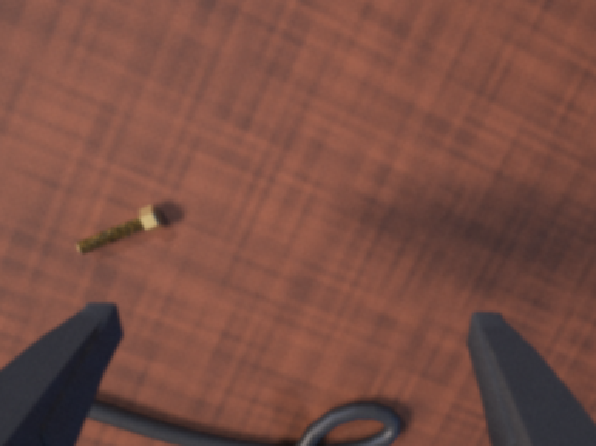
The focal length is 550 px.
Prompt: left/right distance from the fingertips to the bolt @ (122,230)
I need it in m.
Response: 0.064m left to line up with the bolt @ (122,230).

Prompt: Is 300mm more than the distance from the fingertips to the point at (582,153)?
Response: yes

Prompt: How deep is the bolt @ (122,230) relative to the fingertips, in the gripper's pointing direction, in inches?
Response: About 2.2in along the axis.

